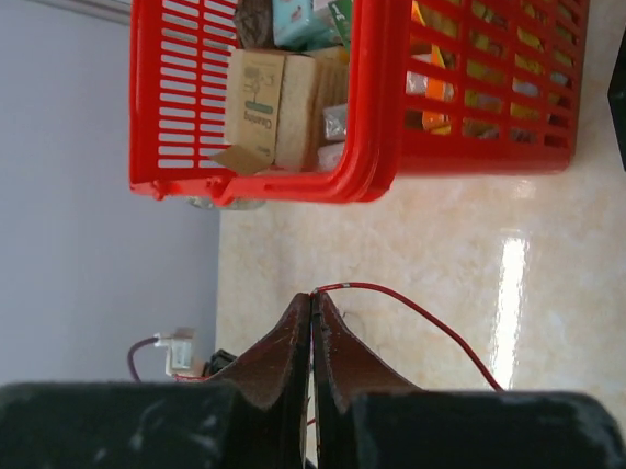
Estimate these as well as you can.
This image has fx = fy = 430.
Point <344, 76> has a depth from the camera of 36.8 cm.
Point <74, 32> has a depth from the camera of 78.5 cm.
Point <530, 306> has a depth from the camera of 35.2 cm.
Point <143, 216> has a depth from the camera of 89.1 cm.
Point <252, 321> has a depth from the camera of 79.2 cm.
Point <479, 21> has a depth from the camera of 22.2 cm.
